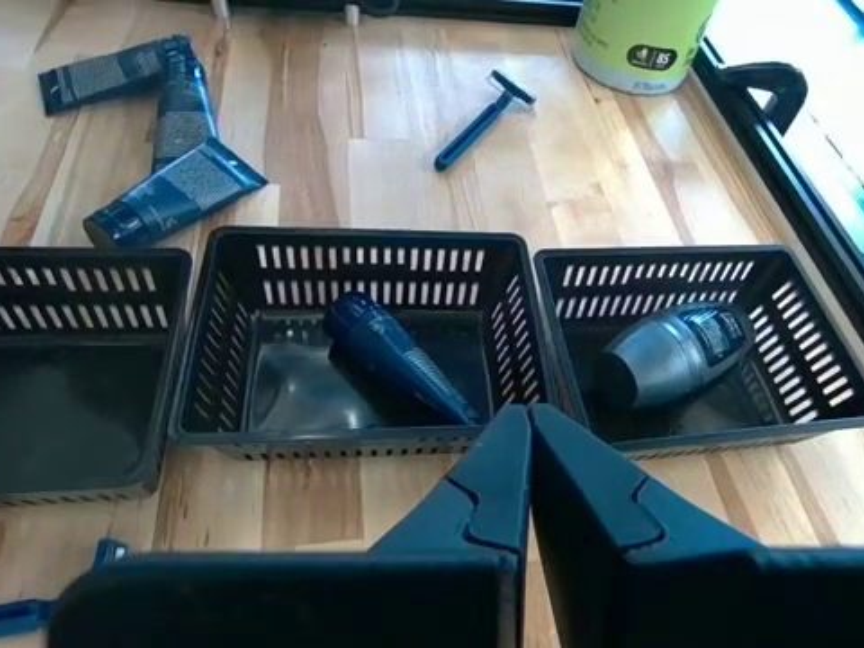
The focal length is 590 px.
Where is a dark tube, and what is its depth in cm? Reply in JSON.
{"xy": [202, 182], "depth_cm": 34.2}
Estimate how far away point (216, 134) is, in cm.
37.1
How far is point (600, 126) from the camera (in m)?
0.46
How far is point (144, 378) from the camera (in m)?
0.28
